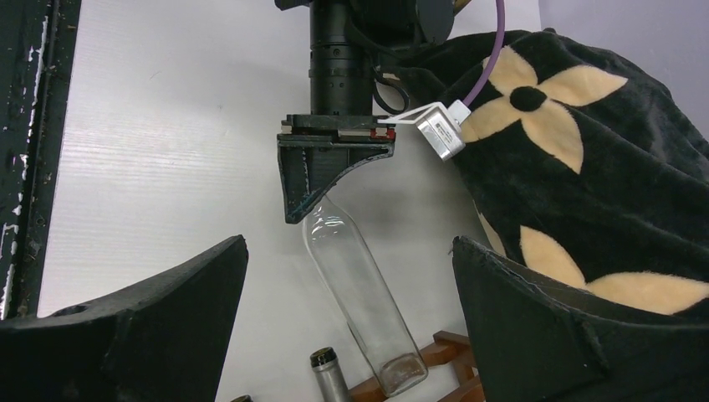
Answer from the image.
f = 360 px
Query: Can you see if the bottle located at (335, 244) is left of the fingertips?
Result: yep
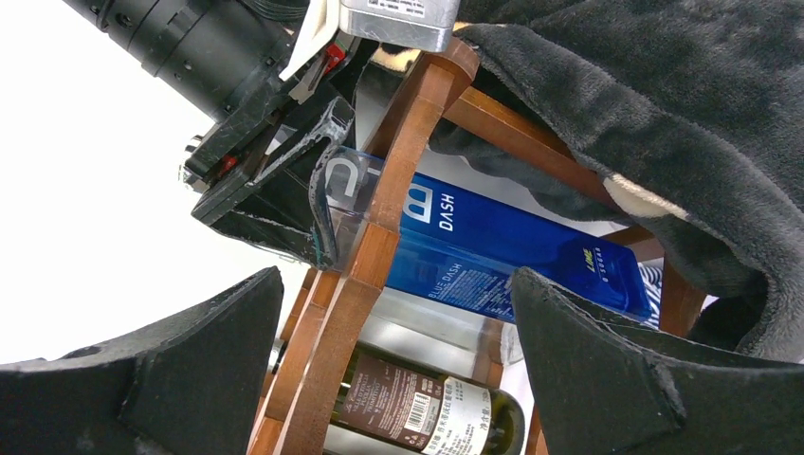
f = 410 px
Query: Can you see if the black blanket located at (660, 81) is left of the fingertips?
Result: nope
